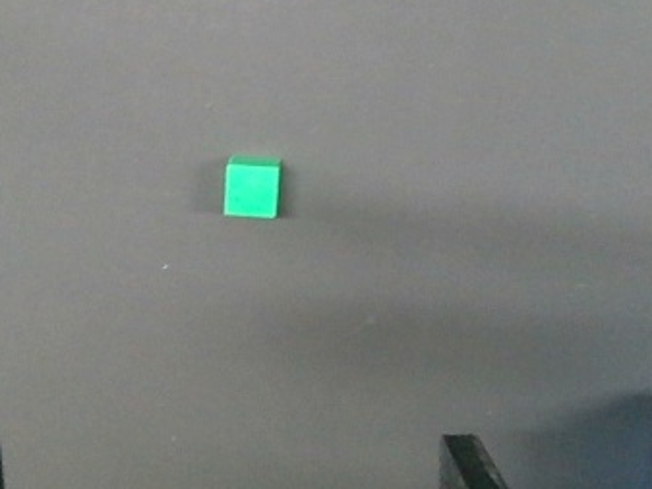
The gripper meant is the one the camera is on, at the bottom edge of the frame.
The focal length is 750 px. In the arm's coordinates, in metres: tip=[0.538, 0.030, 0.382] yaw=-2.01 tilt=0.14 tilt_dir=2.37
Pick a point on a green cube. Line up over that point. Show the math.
Green cube: pixel (254, 176)
Where the gripper would land: (279, 181)
Error right in the image ≈ -0.018 m
Error up in the image ≈ 0.003 m
Image right, in the arm's axes = (cos(yaw), sin(yaw)) = (cos(-2.01), sin(-2.01)) = (-0.425, -0.905)
Image up, in the arm's axes = (-sin(yaw), cos(yaw)) = (0.905, -0.425)
Move = error right · image right + error up · image up = -0.018 · (-0.425, -0.905) + 0.003 · (0.905, -0.425) = (0.010, 0.015) m
Target = tip + move = (0.538, 0.030) + (0.010, 0.015) = (0.548, 0.045) m
Length of the move = √(0.010² + 0.015²) = 0.018 m
Lined up to begin with (within 0.02 m)? 0.018 < 0.02, so yes
